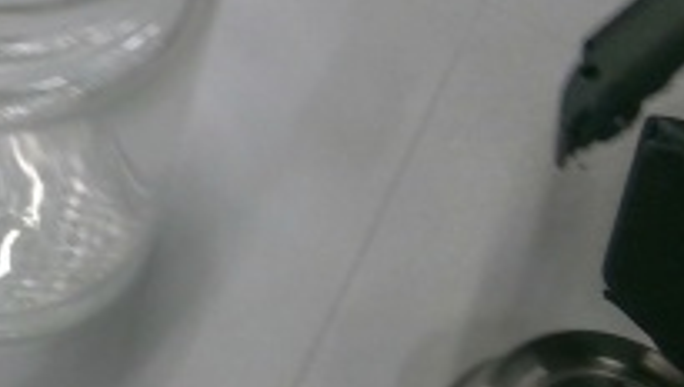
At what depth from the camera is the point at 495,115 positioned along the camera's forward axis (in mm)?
234

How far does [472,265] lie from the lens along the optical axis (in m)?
0.200

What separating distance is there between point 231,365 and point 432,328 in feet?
0.170

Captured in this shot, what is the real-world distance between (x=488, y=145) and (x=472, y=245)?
37 millimetres

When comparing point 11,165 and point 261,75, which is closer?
point 11,165

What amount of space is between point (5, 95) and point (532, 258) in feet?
0.484

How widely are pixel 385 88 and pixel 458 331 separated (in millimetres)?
77

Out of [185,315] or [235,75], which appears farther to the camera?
[235,75]

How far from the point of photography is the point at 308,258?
18.4cm

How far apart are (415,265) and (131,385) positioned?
0.080 m

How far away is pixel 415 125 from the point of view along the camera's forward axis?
221 millimetres

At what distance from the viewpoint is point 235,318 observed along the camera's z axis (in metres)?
0.169

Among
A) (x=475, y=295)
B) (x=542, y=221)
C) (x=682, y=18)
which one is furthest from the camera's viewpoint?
(x=542, y=221)

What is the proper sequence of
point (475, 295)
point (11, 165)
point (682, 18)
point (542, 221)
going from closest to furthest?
point (682, 18), point (11, 165), point (475, 295), point (542, 221)

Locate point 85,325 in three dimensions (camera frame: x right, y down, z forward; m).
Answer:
(-0.058, 0.030, 0.155)

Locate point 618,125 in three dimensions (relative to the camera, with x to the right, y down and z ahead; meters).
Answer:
(0.051, -0.013, 0.150)

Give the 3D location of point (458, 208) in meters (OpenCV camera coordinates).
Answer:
(0.031, 0.004, 0.209)

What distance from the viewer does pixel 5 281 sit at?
0.505ft

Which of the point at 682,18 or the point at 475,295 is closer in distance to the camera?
the point at 682,18

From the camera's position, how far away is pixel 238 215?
184 mm

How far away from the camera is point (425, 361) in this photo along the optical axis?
0.180 metres

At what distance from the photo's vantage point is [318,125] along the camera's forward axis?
0.686 ft
